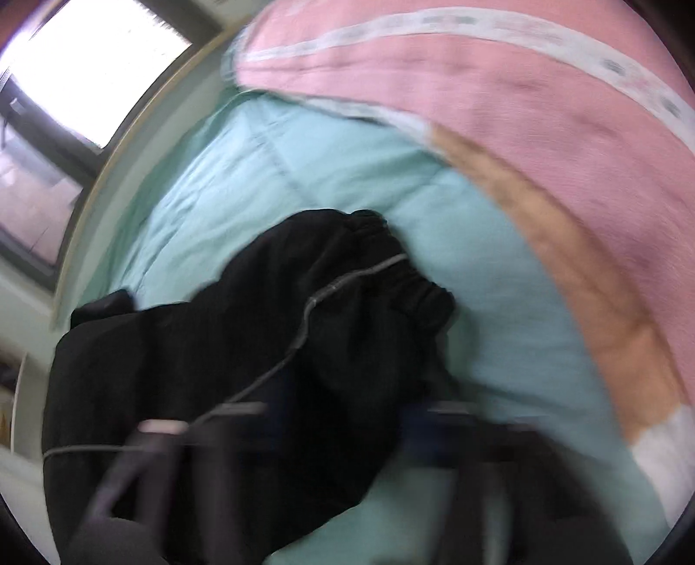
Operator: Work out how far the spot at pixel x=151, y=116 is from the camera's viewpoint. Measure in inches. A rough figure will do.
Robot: ~17in
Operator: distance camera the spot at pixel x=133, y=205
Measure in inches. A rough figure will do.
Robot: ~21in
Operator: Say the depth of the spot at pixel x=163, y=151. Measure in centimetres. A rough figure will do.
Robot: ~50cm
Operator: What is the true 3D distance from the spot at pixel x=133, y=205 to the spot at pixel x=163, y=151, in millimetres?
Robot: ~165mm
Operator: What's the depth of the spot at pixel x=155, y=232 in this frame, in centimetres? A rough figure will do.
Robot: ~40cm
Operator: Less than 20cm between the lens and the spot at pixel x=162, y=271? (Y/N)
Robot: N
